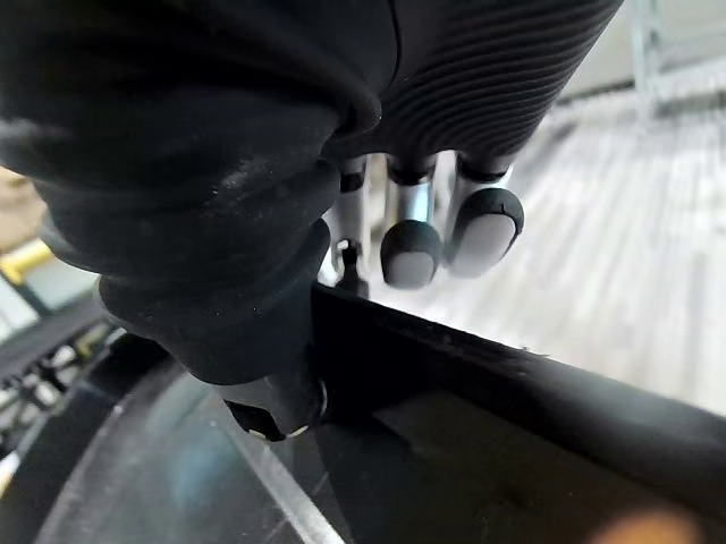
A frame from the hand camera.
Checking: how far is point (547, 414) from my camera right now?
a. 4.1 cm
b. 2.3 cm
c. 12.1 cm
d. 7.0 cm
d

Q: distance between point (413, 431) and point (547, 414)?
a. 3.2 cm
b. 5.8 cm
a

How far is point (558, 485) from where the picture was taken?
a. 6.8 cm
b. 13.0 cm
a

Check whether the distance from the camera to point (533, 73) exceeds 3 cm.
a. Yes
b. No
a

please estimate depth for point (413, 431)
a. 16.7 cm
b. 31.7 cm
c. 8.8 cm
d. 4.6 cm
c

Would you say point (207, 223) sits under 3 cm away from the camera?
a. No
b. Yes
a

